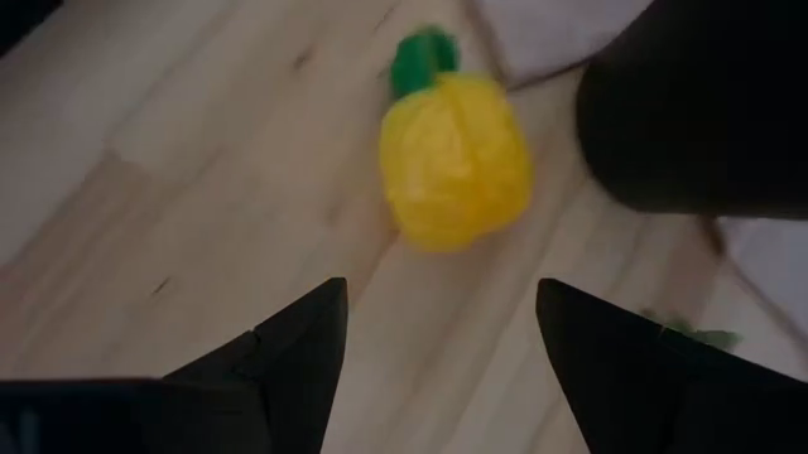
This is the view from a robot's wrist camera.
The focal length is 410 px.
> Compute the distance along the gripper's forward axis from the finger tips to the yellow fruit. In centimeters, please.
1.9 centimeters from the fingertips.
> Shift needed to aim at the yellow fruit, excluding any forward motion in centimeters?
0.4 centimeters right and 3.4 centimeters up to line up with the yellow fruit.
